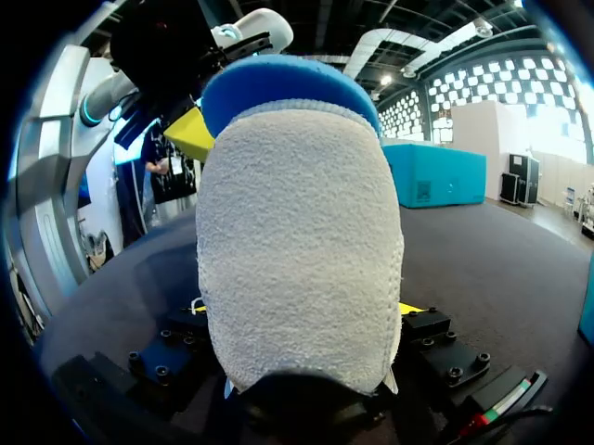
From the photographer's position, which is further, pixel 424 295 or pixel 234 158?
pixel 424 295

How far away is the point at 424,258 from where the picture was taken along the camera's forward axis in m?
0.201

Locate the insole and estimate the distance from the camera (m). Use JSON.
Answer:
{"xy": [297, 241], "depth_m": 0.045}

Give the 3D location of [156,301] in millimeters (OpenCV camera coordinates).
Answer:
(-163, 79, 149)

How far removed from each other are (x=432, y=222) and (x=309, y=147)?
0.344 metres

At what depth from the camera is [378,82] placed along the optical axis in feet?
15.543

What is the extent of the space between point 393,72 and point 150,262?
22.351 feet

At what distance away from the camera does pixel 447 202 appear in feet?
1.264

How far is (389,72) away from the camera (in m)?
4.181

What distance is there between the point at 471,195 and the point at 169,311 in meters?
0.640

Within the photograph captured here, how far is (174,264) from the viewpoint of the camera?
226 mm

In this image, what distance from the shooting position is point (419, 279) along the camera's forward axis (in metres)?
0.167

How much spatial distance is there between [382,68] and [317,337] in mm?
6629

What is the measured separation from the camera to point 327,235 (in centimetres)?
4.5

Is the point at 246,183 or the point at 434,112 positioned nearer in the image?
the point at 246,183

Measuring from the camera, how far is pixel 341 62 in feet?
12.829

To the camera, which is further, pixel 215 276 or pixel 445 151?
pixel 445 151

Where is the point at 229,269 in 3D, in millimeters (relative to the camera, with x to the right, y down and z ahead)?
(-20, 11, 46)
